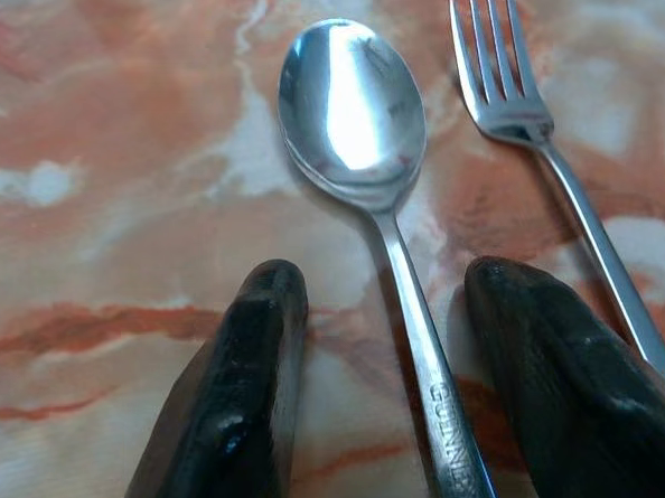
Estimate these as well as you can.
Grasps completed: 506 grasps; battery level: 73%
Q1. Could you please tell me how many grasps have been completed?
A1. 506 grasps have been completed.

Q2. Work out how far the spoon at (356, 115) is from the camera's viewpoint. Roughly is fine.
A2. About 0.13m.

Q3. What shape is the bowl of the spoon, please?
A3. The bowl of the spoon is oval.

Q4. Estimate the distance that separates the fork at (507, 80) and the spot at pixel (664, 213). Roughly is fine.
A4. About 0.06m.

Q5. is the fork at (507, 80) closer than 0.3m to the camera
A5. Yes.

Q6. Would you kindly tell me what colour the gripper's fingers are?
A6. The gripper's fingers are black.

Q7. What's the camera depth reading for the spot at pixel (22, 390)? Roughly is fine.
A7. About 0.10m.

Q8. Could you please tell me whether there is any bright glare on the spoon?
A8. Yes, there is a bright reflection in the bowl of the spoon.

